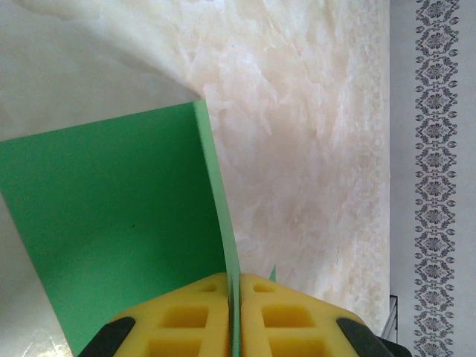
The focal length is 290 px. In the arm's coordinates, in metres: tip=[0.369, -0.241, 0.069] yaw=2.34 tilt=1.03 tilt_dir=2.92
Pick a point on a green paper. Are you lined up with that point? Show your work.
Green paper: at (116, 202)
Going straight down, the gripper lands at: (138, 264)
Gap right in the image ≈ -0.011 m
Gap up in the image ≈ 0.026 m
Image right, in the arm's axes = (cos(yaw), sin(yaw)) = (cos(2.34), sin(2.34)) = (-0.696, 0.718)
Image up, in the arm's axes = (-sin(yaw), cos(yaw)) = (-0.718, -0.696)
Move = gap right × image right + gap up × image up = -0.011 × (-0.696, 0.718) + 0.026 × (-0.718, -0.696) = (-0.011, -0.026) m
Goal = tip + move = (0.369, -0.241) + (-0.011, -0.026) = (0.358, -0.267) m
Distance to move = √((-0.011)² + (-0.026)²) = 0.028 m
Lined up (within 0.02 m)? 0.028 ≥ 0.02, so no
